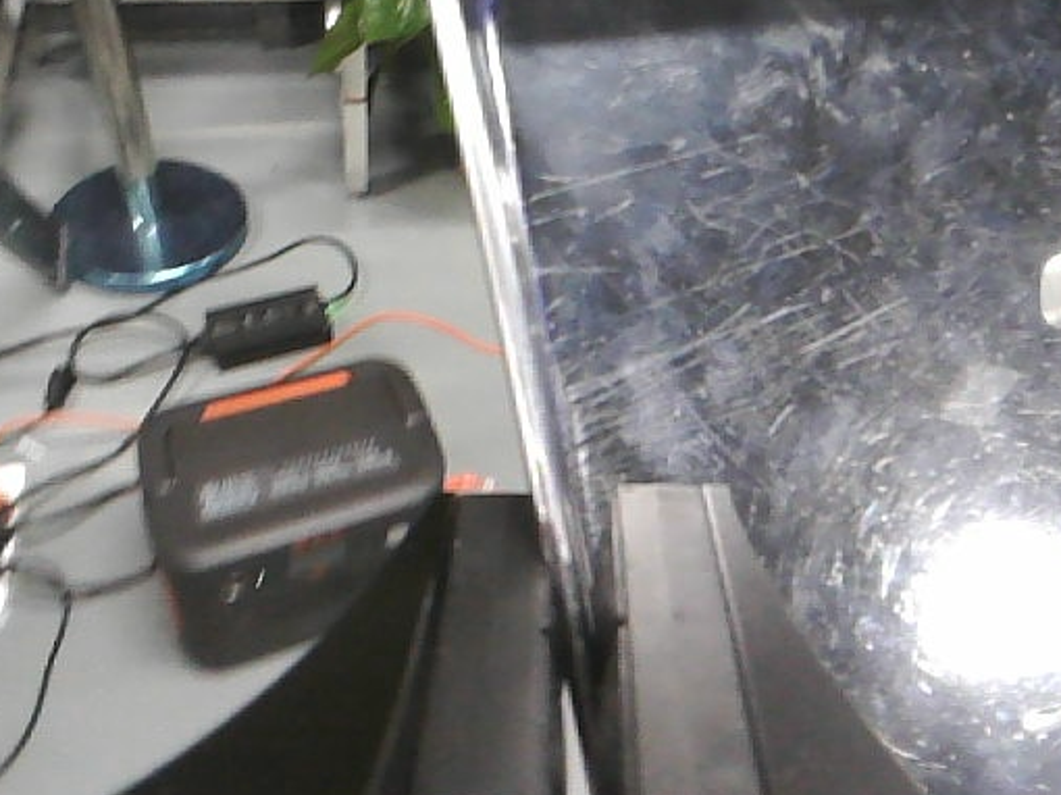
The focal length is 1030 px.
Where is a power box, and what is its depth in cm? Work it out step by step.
Location: (292, 504)
Opposite edges: (152, 552), (445, 463)
Apparent size = √((445 − 152)² + (552 − 463)²) = 306 px
True size ≈ 32.7 cm
Depth = focal length × true size / apparent size = 1030 × 32.7 / 306 = 110.1 cm
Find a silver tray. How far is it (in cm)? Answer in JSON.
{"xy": [856, 223], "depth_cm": 18.4}
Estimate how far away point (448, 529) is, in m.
0.11
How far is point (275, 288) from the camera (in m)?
1.50
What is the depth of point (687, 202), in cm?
17.3
